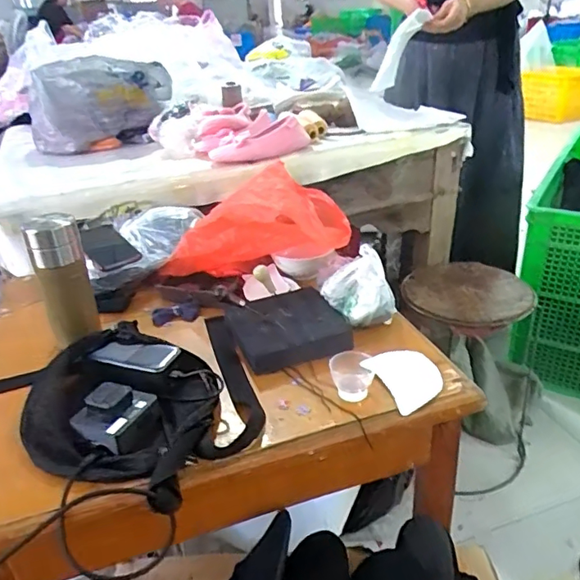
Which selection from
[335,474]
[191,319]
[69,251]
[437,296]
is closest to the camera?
[335,474]

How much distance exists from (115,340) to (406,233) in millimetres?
858

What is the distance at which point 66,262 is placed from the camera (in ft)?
2.439

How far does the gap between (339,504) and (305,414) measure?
0.505 m

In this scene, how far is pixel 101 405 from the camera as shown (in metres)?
0.596

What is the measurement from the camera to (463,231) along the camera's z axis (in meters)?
1.602

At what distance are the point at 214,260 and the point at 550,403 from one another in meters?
1.065

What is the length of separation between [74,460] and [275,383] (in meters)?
0.253

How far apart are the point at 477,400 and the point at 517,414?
718mm

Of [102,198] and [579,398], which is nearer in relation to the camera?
[102,198]

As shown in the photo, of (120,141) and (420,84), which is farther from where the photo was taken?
(420,84)

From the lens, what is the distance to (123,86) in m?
1.227

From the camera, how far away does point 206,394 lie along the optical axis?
654 millimetres

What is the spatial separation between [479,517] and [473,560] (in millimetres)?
429

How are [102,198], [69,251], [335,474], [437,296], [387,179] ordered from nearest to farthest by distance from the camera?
[335,474] < [69,251] < [102,198] < [437,296] < [387,179]

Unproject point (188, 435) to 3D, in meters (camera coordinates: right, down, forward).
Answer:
(-0.110, 0.159, 0.579)

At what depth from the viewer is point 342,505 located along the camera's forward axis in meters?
1.058

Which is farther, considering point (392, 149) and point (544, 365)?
point (544, 365)

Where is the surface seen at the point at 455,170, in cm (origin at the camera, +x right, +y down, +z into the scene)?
(41.0, -29.5, 131.1)

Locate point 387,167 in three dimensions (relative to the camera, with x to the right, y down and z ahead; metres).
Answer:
(0.227, -0.285, 1.232)

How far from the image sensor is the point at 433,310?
1.094m

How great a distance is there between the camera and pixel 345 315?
0.769 m

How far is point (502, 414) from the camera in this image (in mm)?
1283
